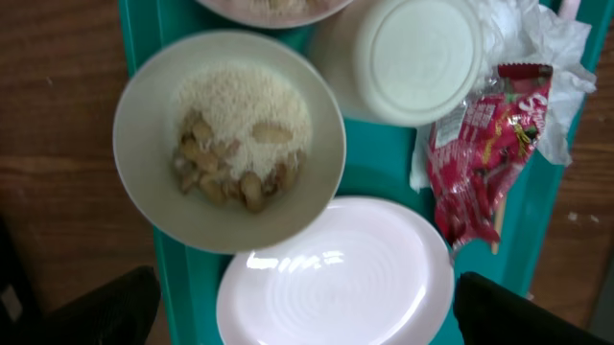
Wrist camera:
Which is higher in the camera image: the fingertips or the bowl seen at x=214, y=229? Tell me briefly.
The bowl seen at x=214, y=229 is higher in the camera image.
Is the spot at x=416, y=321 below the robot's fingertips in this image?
Yes.
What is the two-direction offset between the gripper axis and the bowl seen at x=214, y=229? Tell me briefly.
Shift 5.6cm to the left and 4.0cm down.
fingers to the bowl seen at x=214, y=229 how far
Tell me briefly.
10.7cm away.
